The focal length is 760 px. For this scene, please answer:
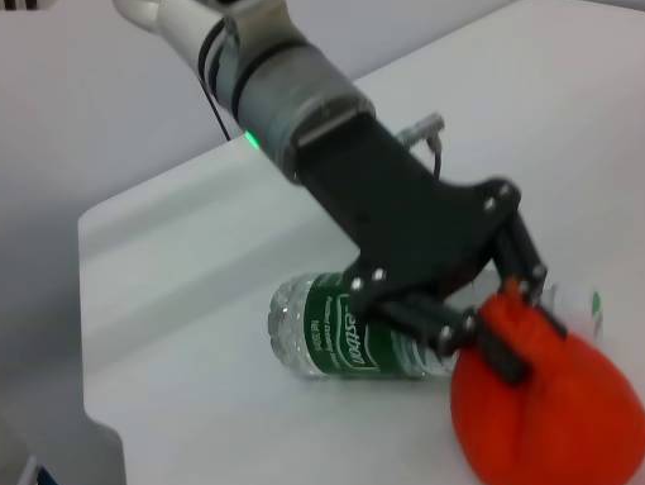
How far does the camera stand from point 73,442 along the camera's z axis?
1002mm

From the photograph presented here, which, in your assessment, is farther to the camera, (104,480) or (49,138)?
(104,480)

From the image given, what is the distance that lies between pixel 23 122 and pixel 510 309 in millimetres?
663

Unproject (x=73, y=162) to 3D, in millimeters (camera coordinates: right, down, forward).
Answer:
(-277, -89, 859)

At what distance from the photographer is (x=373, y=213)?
0.353 m

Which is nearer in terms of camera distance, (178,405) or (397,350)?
(397,350)

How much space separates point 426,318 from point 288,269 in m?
0.280

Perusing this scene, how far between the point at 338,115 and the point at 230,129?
0.531 m

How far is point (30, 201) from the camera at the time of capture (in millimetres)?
861

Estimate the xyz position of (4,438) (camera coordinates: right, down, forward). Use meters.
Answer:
(-0.648, 0.400, 1.562)

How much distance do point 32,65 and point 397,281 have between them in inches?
24.41

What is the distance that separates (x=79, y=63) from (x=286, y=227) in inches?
13.14

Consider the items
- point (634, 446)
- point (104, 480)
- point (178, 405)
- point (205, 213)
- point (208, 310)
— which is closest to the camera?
point (634, 446)

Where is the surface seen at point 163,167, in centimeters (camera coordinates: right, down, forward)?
(-18.5, -8.7, 89.3)

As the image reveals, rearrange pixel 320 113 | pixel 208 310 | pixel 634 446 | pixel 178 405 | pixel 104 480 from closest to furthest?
pixel 634 446 < pixel 320 113 < pixel 178 405 < pixel 208 310 < pixel 104 480

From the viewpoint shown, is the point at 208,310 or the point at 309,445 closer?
the point at 309,445

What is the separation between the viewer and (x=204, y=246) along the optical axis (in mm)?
679

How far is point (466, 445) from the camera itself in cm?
33.3

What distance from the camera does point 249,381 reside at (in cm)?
48.3

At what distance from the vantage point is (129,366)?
55.3cm

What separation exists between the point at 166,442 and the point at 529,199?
0.971 ft

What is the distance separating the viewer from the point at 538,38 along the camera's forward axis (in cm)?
80.0

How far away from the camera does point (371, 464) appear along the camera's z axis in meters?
0.385
